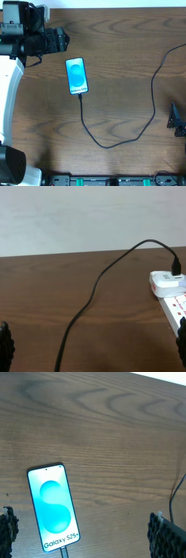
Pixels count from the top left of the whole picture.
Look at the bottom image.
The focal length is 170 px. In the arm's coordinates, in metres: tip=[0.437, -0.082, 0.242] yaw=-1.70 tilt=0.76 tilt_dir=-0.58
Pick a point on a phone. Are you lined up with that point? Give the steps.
Phone: at (52, 507)
Going straight down, the gripper lands at: (34, 507)
Error right in the picture ≈ 0.033 m
Error up in the picture ≈ 0.000 m
Picture right, in the arm's axes = (cos(yaw), sin(yaw)) = (cos(-1.70), sin(-1.70)) = (-0.129, -0.992)
Picture up, in the arm's axes = (-sin(yaw), cos(yaw)) = (0.992, -0.129)
Move = error right × picture right + error up × picture up = 0.033 × (-0.129, -0.992) + 0.000 × (0.992, -0.129) = (-0.004, -0.033) m
Goal = tip + move = (0.437, -0.082) + (-0.004, -0.033) = (0.433, -0.115) m
Length of the move = √((-0.004)² + (-0.033)²) = 0.033 m
Lined up (within 0.02 m)? 0.033 ≥ 0.02, so no
